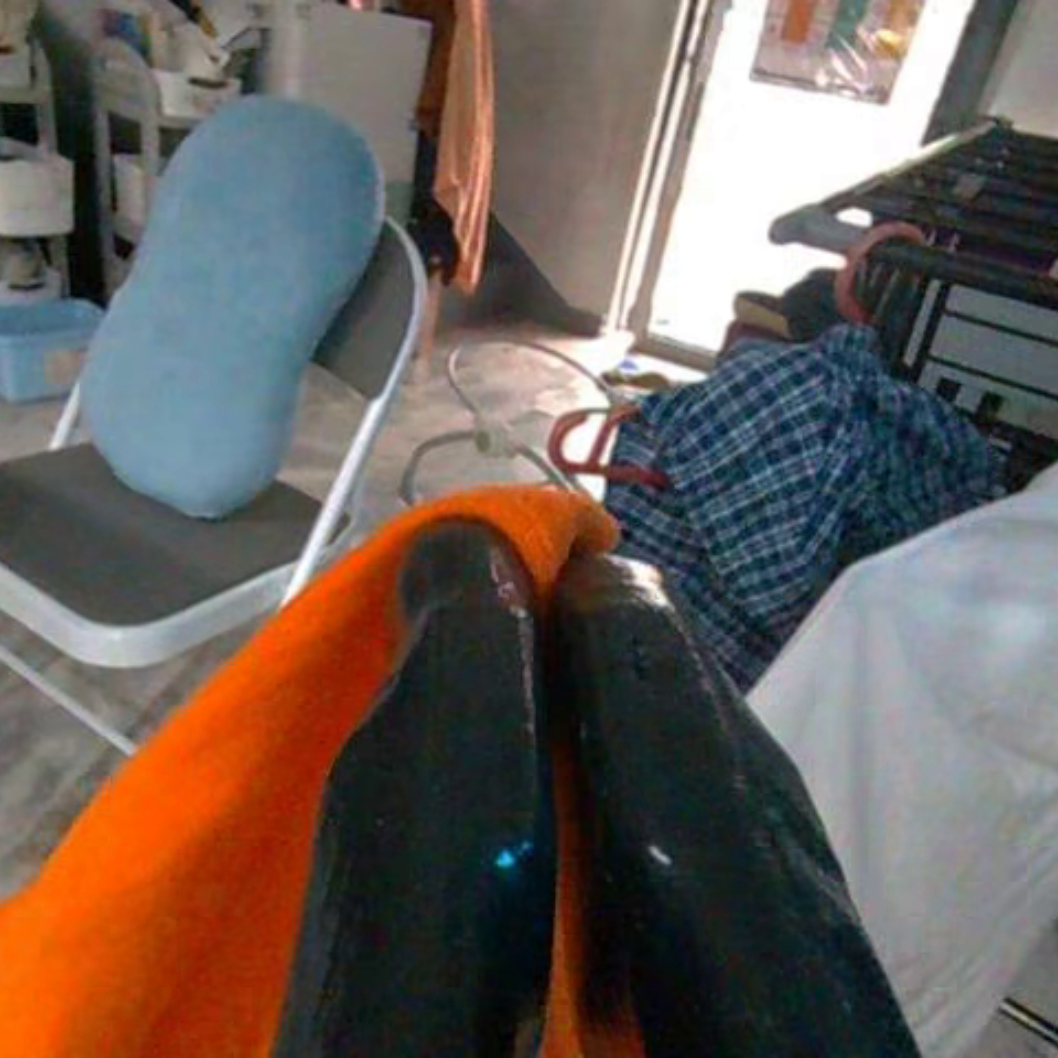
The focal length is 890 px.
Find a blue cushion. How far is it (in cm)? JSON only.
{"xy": [254, 252], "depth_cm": 95.3}
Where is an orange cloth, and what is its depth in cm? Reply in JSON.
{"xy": [146, 946], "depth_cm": 8.7}
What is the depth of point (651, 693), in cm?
6.7
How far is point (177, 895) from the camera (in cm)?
8.9
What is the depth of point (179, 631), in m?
0.841
